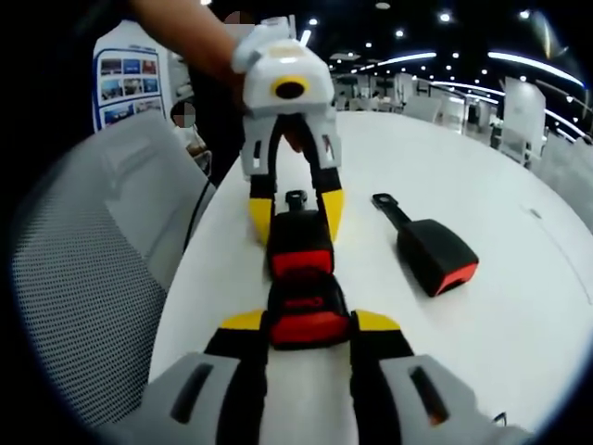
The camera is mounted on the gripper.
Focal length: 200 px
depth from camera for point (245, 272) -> From where the picture was taken, point (245, 272) is about 16.5 cm away.
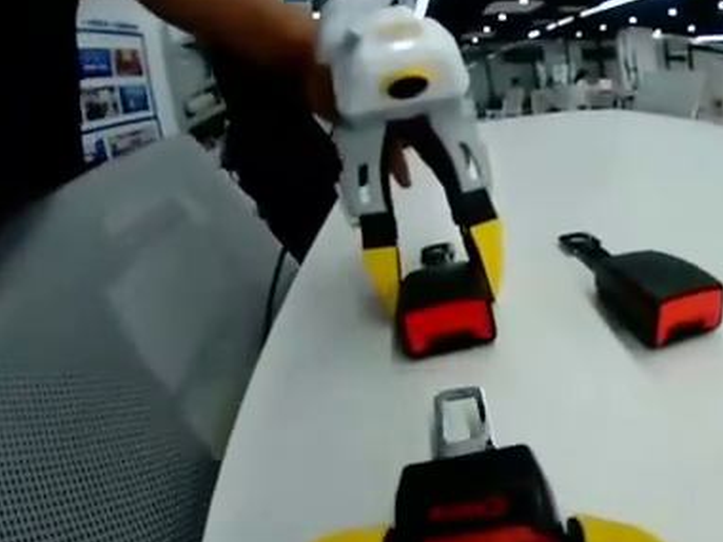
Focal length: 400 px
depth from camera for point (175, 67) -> From where the picture was taken, point (175, 67) is about 214.3 cm away.
